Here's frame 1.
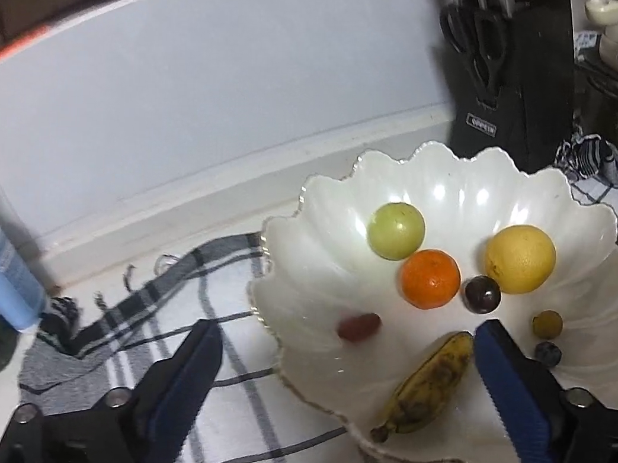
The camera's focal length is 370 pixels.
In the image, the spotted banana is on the right.
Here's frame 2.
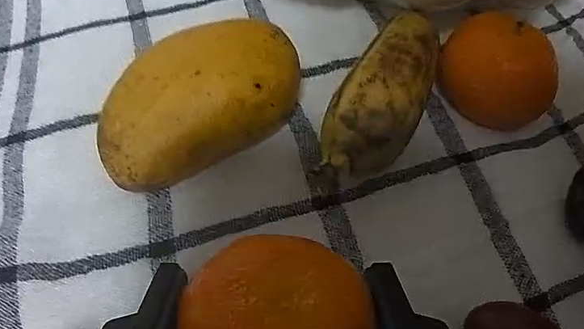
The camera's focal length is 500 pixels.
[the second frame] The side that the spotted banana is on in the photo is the right.
